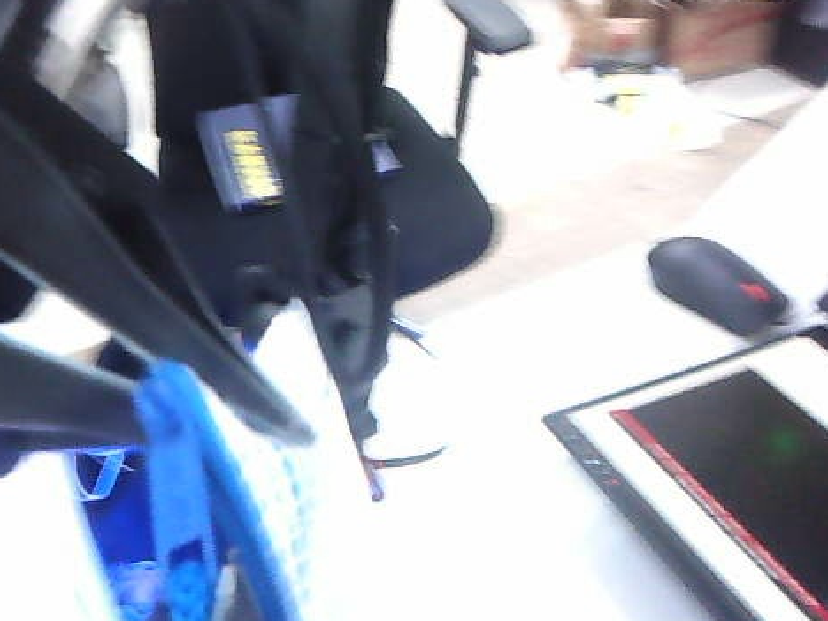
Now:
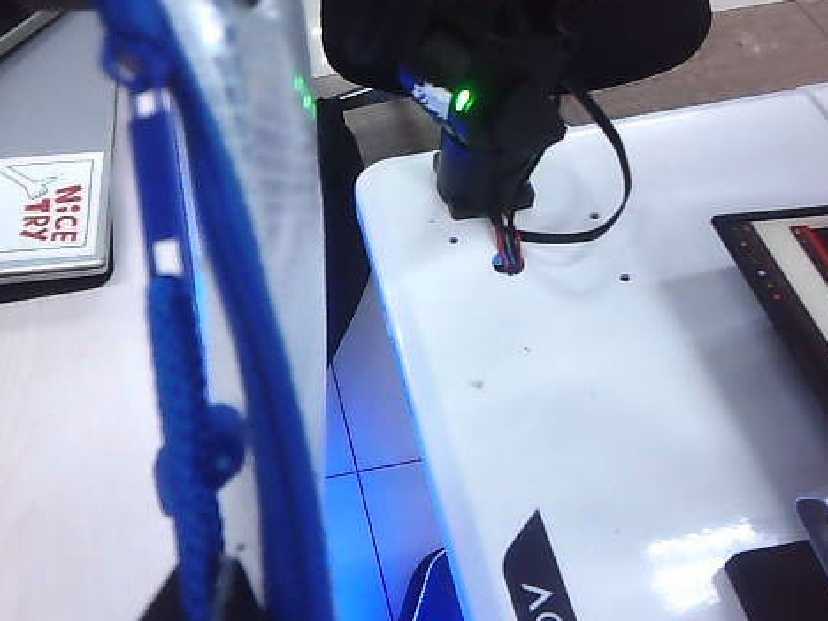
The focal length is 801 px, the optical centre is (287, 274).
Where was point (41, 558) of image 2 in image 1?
out of view
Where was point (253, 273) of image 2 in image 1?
moved
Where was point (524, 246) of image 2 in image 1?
[381, 473]
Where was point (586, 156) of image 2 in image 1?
[416, 378]
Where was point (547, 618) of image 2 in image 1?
out of view
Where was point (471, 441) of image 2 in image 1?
out of view
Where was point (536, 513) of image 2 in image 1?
out of view
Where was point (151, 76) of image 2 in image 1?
moved
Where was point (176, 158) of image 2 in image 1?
moved
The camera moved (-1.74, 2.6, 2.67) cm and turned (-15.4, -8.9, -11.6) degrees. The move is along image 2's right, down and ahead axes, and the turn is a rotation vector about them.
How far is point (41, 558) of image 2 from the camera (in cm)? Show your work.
Same point in image 1: out of view, so can't triangulate
Depth by eye ≈ 40.1 cm
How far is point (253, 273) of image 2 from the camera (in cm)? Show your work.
Same point in image 1: it moved, so can't triangulate
Depth by eye ≈ 8.4 cm
